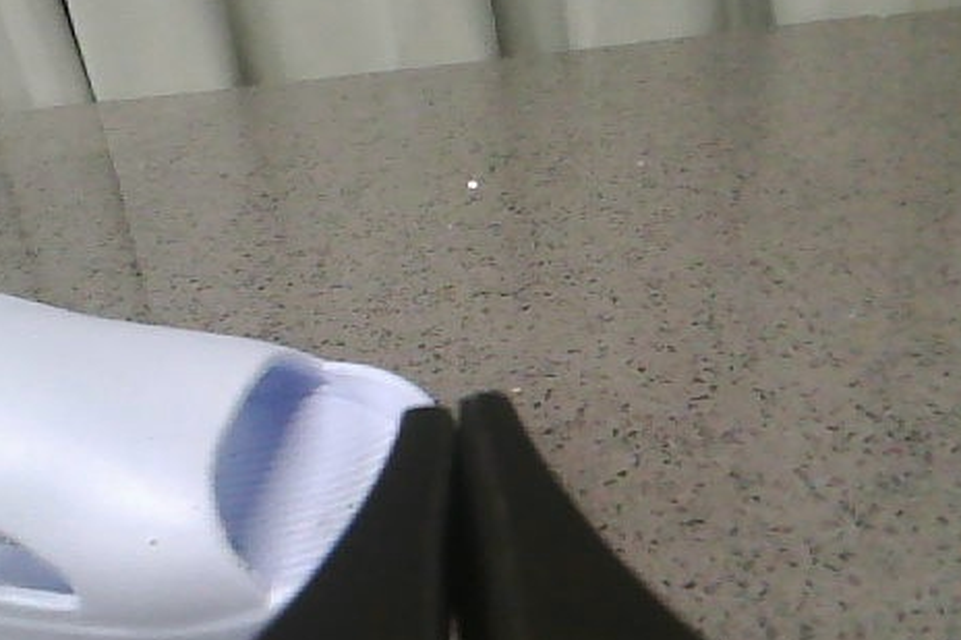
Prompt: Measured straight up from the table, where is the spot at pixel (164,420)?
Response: 0.044 m

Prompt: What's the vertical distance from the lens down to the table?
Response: 0.164 m

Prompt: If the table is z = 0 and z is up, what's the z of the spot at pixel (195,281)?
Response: 0.000 m

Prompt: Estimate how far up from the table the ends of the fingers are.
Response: 0.090 m

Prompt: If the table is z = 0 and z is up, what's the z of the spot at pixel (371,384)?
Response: 0.025 m

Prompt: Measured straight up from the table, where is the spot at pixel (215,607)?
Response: 0.026 m

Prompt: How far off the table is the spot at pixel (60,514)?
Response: 0.041 m

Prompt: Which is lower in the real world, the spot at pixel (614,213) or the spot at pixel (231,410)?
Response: The spot at pixel (614,213)

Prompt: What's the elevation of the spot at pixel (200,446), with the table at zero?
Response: 0.042 m

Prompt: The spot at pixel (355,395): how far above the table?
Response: 0.021 m

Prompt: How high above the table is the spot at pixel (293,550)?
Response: 0.017 m

